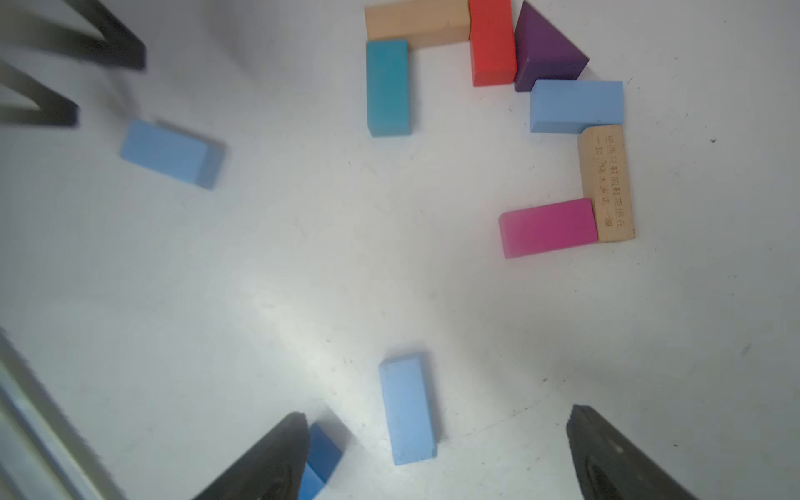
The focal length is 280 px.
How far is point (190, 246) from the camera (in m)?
0.202
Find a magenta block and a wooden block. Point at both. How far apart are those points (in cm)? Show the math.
Magenta block: at (556, 226), depth ≈ 17.7 cm
Wooden block: at (601, 141), depth ≈ 18.3 cm
Gap in the image plane ≈ 6.2 cm
Depth gap = 18.3 - 17.7 = 0.6 cm
Straight-line distance = √(gap in the image plane² + depth gap²) = √(6.2² + 0.6²) = 6.2 cm
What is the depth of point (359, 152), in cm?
20.3
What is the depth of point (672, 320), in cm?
18.8
